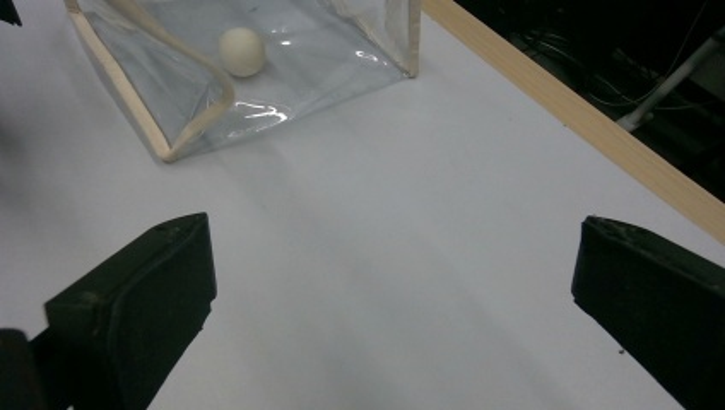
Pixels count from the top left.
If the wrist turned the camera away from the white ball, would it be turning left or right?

right

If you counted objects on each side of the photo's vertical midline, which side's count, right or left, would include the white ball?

left

